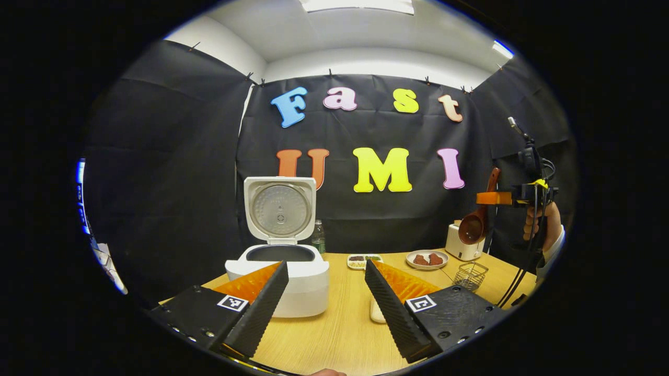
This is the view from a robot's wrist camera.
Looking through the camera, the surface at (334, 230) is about 90.2 centimetres away.
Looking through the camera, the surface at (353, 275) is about 55.1 centimetres away.
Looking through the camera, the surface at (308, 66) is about 101.7 centimetres away.
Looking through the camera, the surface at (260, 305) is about 6.9 centimetres away.
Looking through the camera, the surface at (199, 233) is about 65.2 centimetres away.
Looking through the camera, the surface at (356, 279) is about 52.1 centimetres away.
